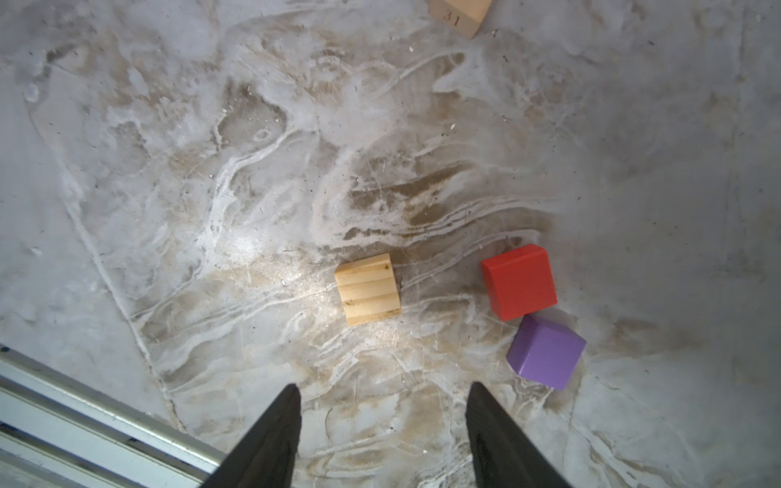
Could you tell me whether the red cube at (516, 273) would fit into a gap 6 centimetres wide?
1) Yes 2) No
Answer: 1
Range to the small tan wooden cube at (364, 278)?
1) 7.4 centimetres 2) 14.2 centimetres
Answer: 2
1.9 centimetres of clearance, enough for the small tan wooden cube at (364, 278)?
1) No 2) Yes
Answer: 1
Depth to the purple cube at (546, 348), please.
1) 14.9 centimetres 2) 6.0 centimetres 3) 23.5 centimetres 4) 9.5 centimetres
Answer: 1
